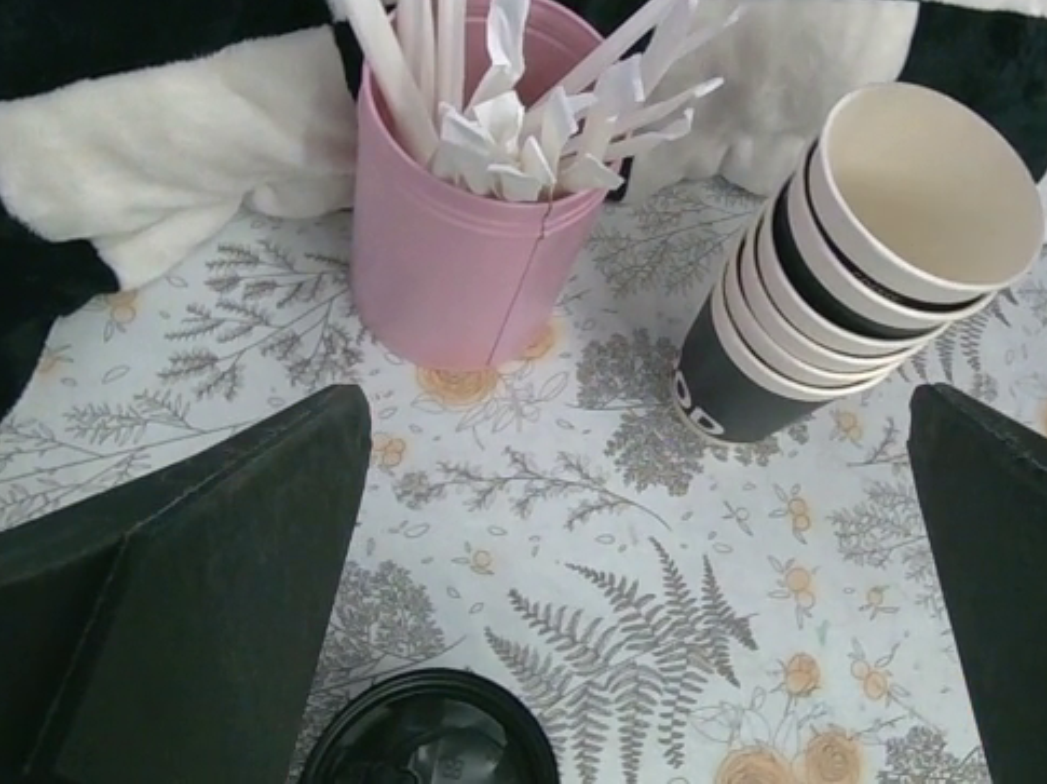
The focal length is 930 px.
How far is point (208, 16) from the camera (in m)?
0.351
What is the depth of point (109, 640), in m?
0.078
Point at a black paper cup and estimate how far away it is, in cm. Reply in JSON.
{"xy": [737, 400], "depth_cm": 42.3}
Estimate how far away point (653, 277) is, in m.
0.518
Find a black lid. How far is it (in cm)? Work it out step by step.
Pixel: (439, 728)
Edges: (329, 726), (540, 726)
Span in the image = 540 − 329 = 211 px
Real span ≈ 7.7 cm
Distance from the camera = focal length × real span ÷ span in the image = 930 × 7.7 ÷ 211 = 33.9 cm
